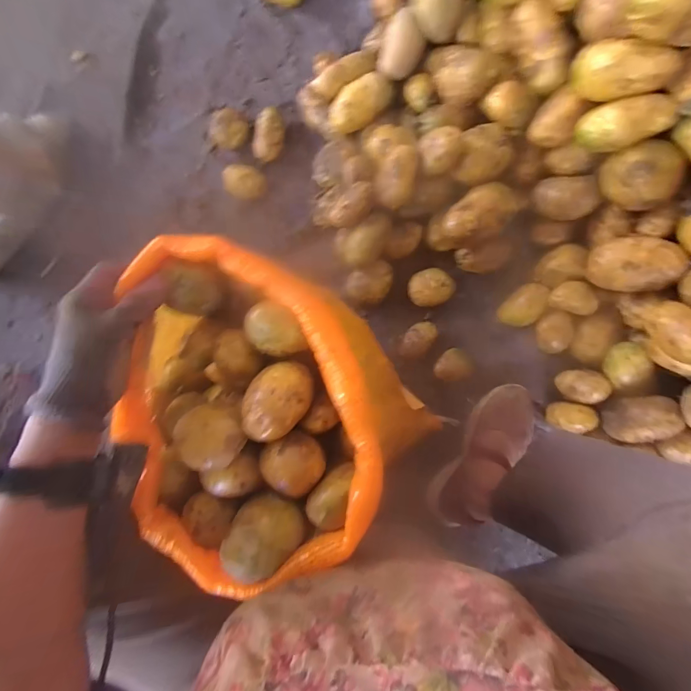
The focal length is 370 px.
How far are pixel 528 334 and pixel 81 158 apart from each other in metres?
1.016

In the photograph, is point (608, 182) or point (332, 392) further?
point (608, 182)

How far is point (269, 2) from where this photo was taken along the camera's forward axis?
0.712m

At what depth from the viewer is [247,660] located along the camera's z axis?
8.89 inches

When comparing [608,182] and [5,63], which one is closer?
[608,182]

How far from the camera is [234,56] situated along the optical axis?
0.762 m

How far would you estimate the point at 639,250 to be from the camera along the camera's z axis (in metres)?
0.491

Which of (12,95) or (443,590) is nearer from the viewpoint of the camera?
(443,590)

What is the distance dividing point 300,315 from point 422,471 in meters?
0.432

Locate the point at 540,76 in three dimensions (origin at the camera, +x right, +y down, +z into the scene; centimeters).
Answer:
(27.1, -37.3, 51.4)

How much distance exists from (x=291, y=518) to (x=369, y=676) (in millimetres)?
145

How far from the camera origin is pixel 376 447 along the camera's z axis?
0.315m

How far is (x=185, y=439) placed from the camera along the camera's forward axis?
33.2 centimetres

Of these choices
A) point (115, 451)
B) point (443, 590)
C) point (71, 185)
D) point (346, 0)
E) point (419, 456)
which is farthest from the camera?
point (71, 185)

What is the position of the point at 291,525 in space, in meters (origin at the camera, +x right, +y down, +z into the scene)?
(-0.049, 0.164, 0.338)

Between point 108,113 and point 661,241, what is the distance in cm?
114.9

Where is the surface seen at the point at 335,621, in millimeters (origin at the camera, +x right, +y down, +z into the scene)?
(-7, 189, 254)

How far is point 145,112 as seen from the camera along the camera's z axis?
0.787 m

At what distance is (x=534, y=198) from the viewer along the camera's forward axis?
55.9 cm

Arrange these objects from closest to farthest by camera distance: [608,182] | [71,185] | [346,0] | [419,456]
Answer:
[608,182]
[419,456]
[346,0]
[71,185]

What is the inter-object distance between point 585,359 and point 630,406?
3.57 inches

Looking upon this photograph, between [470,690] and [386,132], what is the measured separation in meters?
0.647

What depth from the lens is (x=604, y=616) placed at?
0.315 metres
